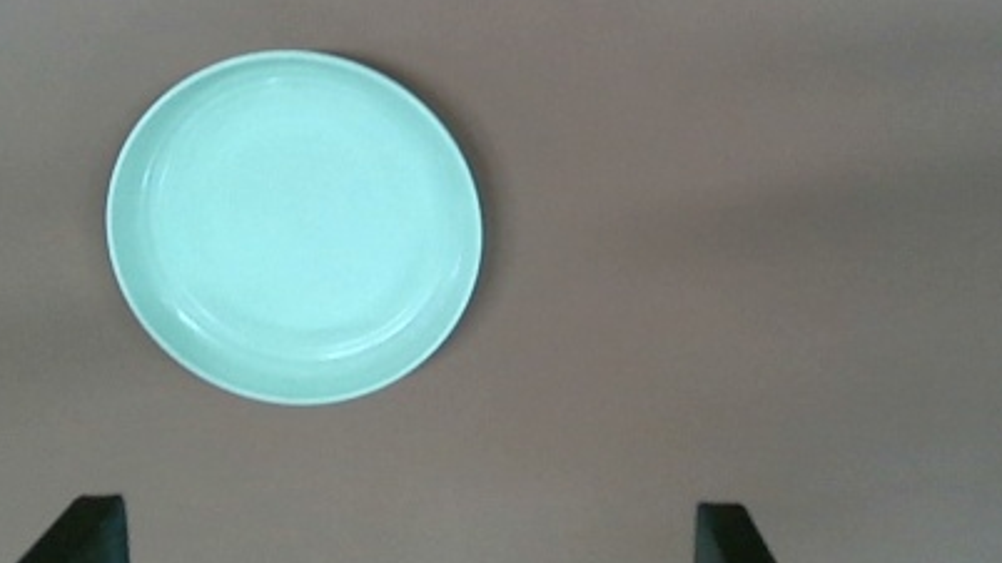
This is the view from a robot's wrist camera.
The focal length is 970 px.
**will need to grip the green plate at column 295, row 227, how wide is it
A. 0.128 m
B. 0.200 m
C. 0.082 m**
B. 0.200 m

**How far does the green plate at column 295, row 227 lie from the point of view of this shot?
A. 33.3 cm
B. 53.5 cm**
B. 53.5 cm

